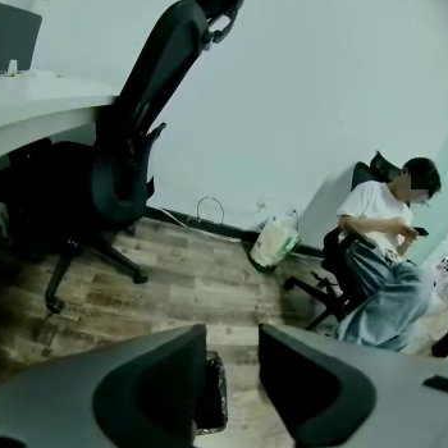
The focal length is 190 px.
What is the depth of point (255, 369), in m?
0.754
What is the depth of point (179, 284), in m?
0.963
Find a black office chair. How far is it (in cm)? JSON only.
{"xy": [126, 160], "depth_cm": 54.5}
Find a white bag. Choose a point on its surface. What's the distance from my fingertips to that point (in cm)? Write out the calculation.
Where the fingertips would meet: pixel (245, 322), depth ≈ 11.0 cm
White bag: pixel (275, 242), depth ≈ 121.4 cm
Forward = object depth − fingertip depth = 121.4 − 11.0 = 110.4 cm
Right of the fingertips ≈ 27.2 cm
Down from the fingertips ≈ 0.6 cm
Distance = √(forward² + right² + down²) = √(110.4² + 27.2² + 0.6²) = 113.7 cm
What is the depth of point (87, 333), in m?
0.591
